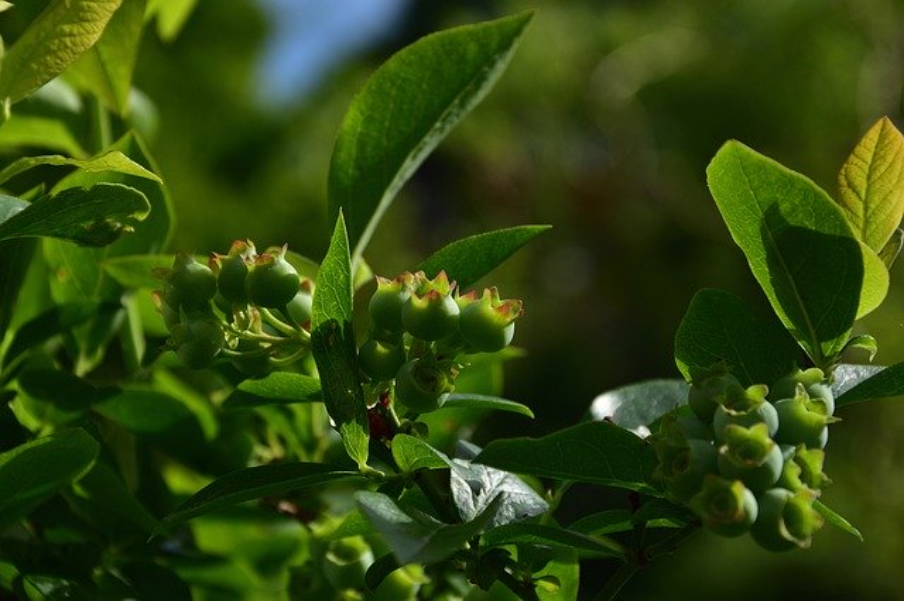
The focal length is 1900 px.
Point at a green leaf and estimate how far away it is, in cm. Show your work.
Location: (339, 347)
Endpoints: (339, 212), (359, 466)
Size in the image = sqrt((359 - 339)^2 + (466 - 212)^2) = 255 px
True size: about 4.5 cm
Distance = focal length * true size / size in the image = 1900 * 4.5 / 255 = 33.5 cm
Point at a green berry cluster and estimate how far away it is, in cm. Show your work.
Location: (749, 454)
Endpoints: (688, 401), (822, 519)
Size in the image = sqrt((822 - 688)^2 + (519 - 401)^2) = 179 px
True size: about 3.0 cm
Distance = focal length * true size / size in the image = 1900 * 3.0 / 179 = 31.8 cm
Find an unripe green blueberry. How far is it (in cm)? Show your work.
Location: (786, 519)
Endpoints: (753, 536), (812, 505)
Size in the image = sqrt((812 - 753)^2 + (536 - 505)^2) = 67 px
True size: about 1.1 cm
Distance = focal length * true size / size in the image = 1900 * 1.1 / 67 = 31.2 cm
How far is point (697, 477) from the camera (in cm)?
31.2
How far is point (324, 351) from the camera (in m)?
0.333
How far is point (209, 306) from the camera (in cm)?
35.5
